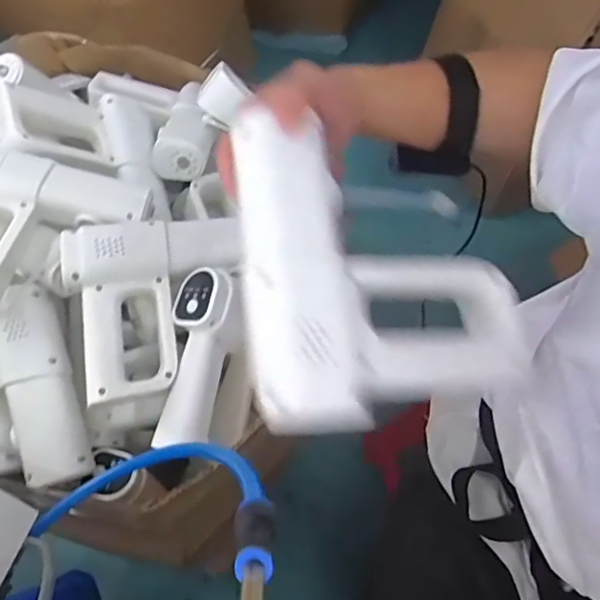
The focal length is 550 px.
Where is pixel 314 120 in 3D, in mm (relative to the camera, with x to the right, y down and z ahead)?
(10, -122, 370)

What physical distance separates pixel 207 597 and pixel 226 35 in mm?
1370

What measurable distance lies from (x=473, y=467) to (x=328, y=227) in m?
0.294

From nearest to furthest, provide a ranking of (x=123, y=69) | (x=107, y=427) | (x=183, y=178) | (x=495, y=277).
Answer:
1. (x=495, y=277)
2. (x=107, y=427)
3. (x=183, y=178)
4. (x=123, y=69)

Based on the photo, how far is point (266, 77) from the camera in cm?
161.6

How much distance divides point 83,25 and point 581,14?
1.014 m

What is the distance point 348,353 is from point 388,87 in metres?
0.213

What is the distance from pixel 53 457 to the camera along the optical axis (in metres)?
0.549

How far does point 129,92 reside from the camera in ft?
2.497

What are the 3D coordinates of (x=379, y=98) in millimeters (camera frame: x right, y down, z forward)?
(61, -155, 420)

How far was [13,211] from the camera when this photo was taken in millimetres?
571

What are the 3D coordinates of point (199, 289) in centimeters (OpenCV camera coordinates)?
(-10.0, -1.1, 54.3)

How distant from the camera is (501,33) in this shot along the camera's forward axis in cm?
106.1

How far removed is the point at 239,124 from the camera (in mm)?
370

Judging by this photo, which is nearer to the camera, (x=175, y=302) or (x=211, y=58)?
(x=175, y=302)

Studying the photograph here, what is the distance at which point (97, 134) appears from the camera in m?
0.670

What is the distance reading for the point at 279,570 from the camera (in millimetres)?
859

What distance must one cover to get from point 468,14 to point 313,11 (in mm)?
876

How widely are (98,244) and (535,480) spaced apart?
44.7 cm

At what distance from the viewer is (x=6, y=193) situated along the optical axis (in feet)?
1.857

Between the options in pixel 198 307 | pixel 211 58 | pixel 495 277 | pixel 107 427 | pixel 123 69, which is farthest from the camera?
pixel 211 58

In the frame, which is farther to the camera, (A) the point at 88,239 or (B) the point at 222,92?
(B) the point at 222,92
